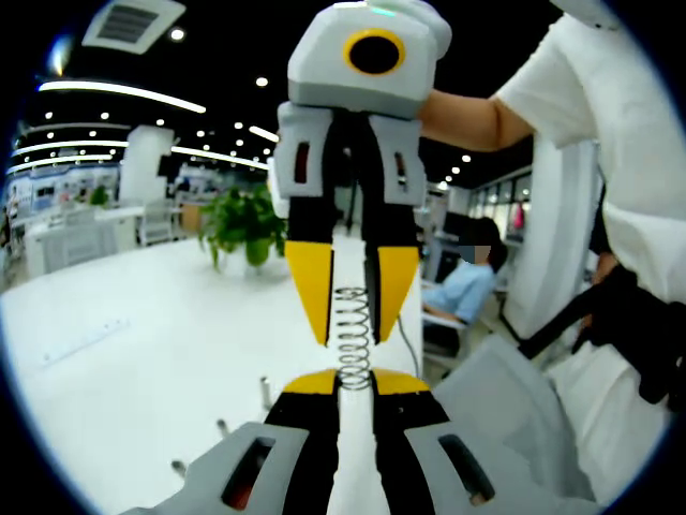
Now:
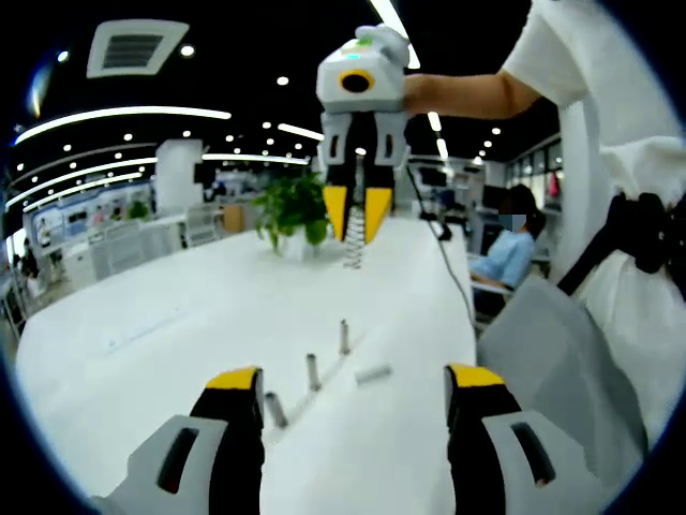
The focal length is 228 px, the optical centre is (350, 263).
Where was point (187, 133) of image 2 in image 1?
[160, 122]
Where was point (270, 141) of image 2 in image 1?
[240, 142]
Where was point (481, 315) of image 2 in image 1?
[432, 347]
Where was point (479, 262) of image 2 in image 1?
[434, 293]
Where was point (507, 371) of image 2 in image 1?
hidden
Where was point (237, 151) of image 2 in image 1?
[206, 148]
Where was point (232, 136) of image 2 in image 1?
[203, 132]
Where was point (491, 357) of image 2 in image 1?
hidden
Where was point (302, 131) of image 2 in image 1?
[272, 136]
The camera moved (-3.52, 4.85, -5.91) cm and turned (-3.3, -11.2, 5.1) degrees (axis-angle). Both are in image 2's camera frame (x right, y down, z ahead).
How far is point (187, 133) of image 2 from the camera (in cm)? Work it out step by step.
Same point in image 1: (160, 122)
Lens distortion: too large to triangulate
Estimated depth ~ 371.0 cm
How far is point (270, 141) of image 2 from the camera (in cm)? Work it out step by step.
Same point in image 1: (240, 142)
Lens distortion: too large to triangulate
Estimated depth ~ 525.8 cm
